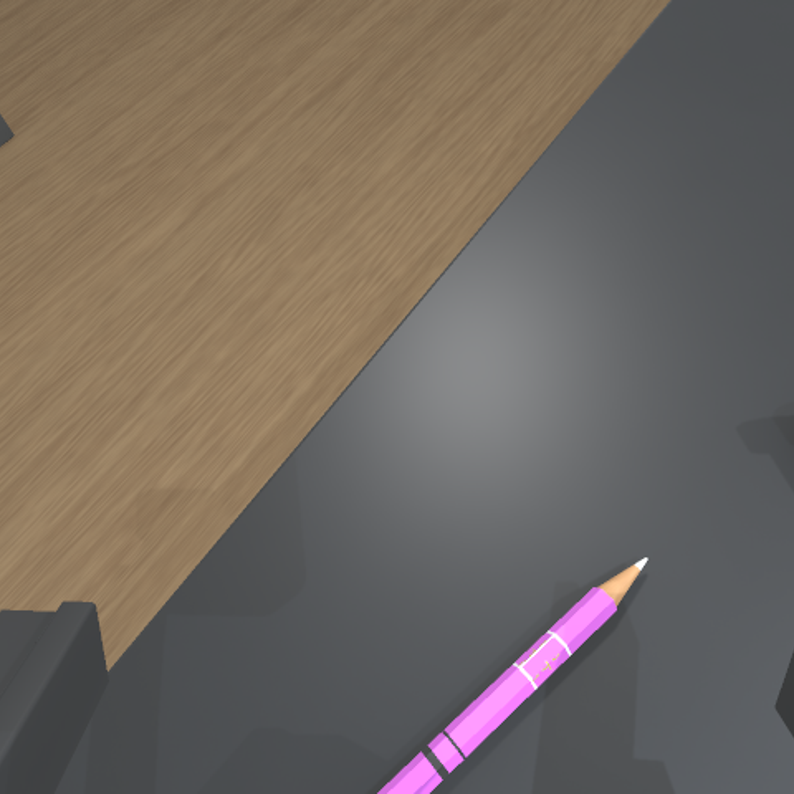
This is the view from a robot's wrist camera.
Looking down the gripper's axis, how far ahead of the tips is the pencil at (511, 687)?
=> About 3.9cm.
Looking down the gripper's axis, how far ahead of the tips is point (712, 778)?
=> About 2.6cm.
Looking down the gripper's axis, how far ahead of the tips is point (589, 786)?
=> About 2.6cm.
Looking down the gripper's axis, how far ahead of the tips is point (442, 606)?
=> About 6.2cm.
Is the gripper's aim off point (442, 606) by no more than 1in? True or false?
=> False.
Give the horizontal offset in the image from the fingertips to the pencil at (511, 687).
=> 2.1cm to the right.
